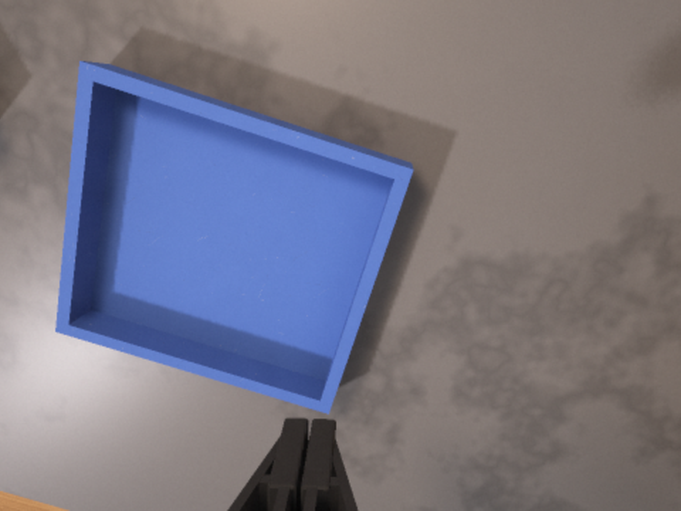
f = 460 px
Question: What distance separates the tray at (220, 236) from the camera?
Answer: 9.1 inches

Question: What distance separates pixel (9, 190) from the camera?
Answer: 9.4 inches

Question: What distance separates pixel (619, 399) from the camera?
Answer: 9.4 inches

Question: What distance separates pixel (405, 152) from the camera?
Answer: 8.3 inches

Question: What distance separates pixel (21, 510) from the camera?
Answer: 50.0 inches

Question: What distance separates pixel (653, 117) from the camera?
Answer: 7.6 inches

